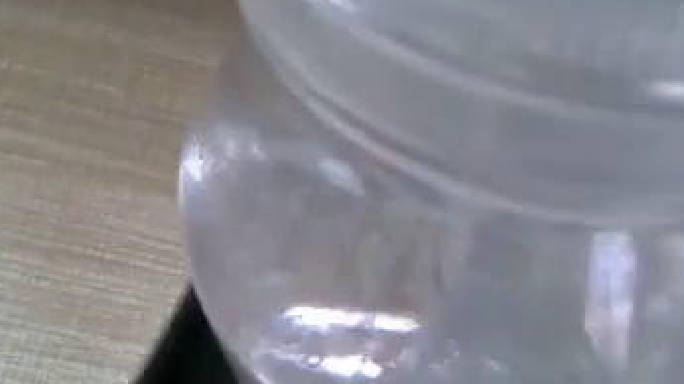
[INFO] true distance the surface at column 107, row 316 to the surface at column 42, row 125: 0.08 m.
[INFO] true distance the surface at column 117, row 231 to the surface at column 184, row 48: 0.09 m.
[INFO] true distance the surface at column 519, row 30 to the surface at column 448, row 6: 0.03 m.
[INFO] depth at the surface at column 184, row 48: 0.27 m.
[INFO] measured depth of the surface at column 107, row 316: 0.21 m.
